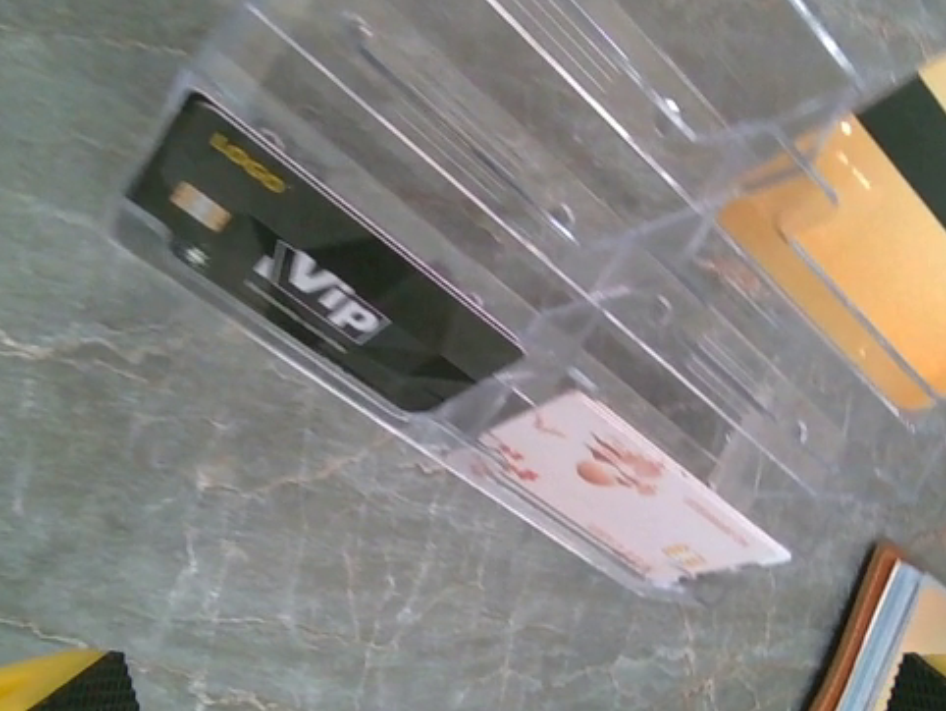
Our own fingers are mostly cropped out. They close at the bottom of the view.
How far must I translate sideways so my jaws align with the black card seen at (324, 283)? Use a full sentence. The sideways correction needed to align the end effector with the black card seen at (324, 283) is 4.3 cm left.
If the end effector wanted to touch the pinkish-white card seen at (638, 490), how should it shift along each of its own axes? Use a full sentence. The hand-frame displacement from the fingertips to the pinkish-white card seen at (638, 490) is 3.5 cm right, 4.1 cm down and 11.1 cm forward.
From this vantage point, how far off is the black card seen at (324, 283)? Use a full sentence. The black card seen at (324, 283) is at a depth of 17.7 cm.
